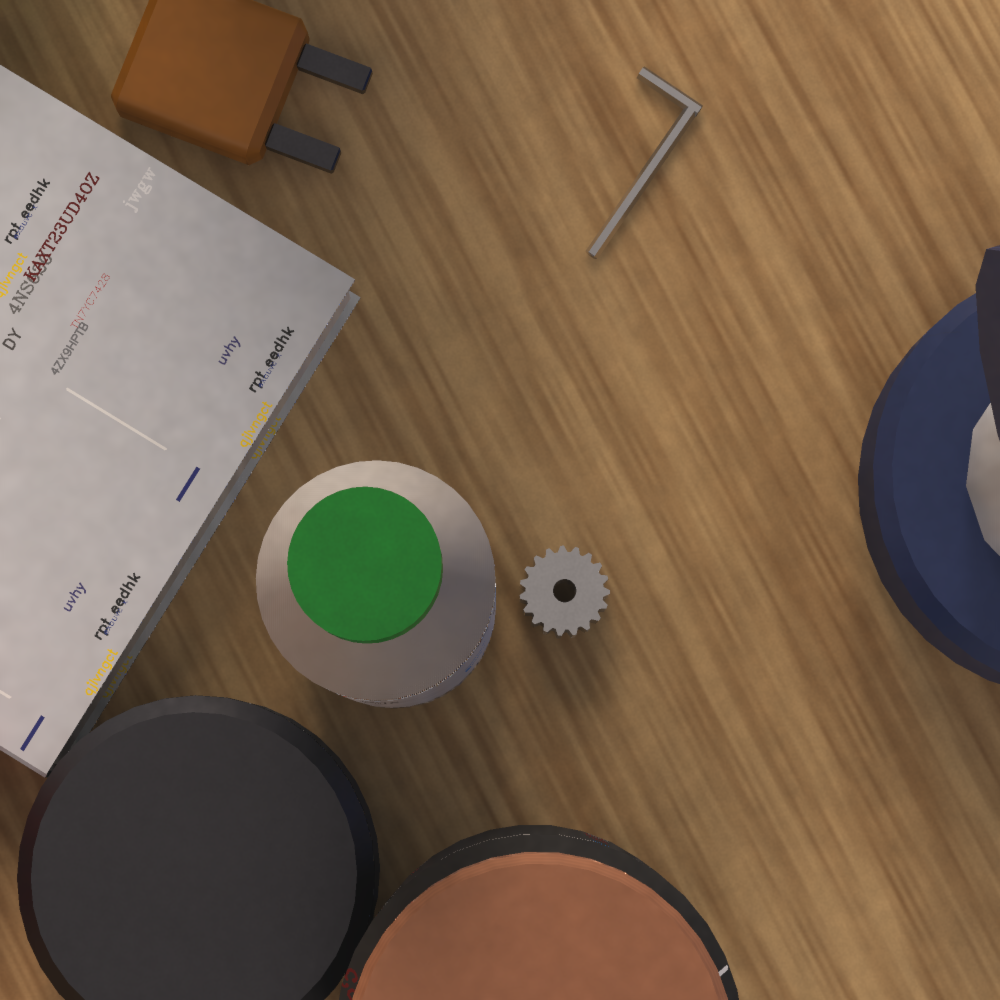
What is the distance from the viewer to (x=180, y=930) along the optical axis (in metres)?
0.621

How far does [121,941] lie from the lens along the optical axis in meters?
0.620

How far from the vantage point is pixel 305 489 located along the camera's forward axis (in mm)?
556

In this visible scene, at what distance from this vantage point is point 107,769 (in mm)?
624

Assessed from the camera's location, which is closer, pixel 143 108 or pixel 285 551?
pixel 285 551

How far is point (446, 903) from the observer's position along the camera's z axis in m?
0.550

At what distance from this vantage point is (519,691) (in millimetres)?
661

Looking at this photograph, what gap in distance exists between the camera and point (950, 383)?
63.3 cm

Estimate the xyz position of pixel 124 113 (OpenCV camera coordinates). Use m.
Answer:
(-0.095, -0.097, 0.665)

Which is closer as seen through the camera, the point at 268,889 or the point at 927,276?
the point at 268,889

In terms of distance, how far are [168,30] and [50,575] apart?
14.1cm

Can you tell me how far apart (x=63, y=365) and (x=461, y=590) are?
0.150 m

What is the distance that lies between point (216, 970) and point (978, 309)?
0.245 meters

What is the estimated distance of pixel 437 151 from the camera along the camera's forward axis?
674 mm

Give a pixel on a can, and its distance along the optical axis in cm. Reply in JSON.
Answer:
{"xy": [198, 858], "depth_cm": 62.2}

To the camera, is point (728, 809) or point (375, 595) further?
point (728, 809)

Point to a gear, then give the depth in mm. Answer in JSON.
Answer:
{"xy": [571, 575], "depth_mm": 648}

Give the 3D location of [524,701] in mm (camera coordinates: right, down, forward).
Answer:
(6, 51, 661)

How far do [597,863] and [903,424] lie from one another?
0.145 m
